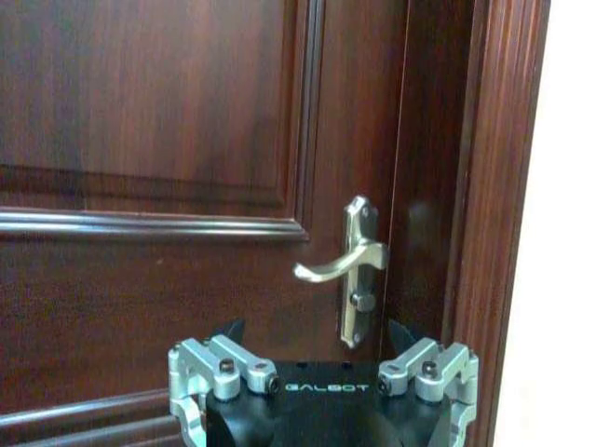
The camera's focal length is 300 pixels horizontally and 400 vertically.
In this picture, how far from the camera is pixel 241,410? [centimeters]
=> 11.6 centimetres
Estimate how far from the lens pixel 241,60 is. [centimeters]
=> 31.5 centimetres
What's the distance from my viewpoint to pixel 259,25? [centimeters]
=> 31.8 centimetres
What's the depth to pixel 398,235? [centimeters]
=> 38.1 centimetres
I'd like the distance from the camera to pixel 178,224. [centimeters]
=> 30.8 centimetres
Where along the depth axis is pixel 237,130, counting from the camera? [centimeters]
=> 32.2 centimetres
